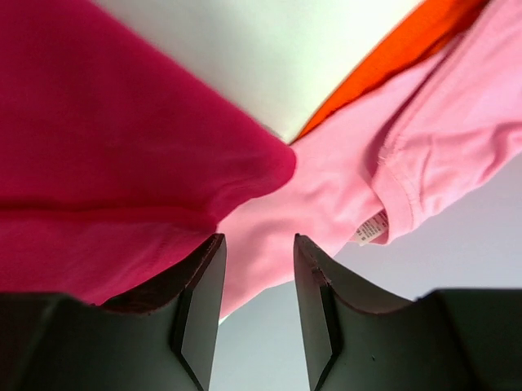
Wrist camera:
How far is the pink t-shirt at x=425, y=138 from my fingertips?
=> About 5.1 in.
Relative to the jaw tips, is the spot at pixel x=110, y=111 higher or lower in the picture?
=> Higher.
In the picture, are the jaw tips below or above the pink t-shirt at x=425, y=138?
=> Below.
